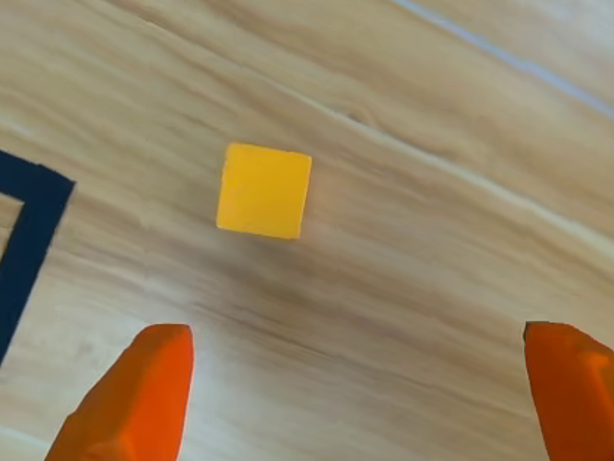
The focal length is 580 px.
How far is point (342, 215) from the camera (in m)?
0.31
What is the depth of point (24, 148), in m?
0.28
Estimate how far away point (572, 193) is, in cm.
32.7
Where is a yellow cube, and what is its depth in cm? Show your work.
Pixel: (264, 192)
Edges: (256, 233), (270, 148)
Size in the image = sqrt((270 - 256)**2 + (233 - 148)**2) = 86 px
True size ~ 3.9 cm
Depth = focal length * true size / size in the image = 580 * 3.9 / 86 = 26.3 cm
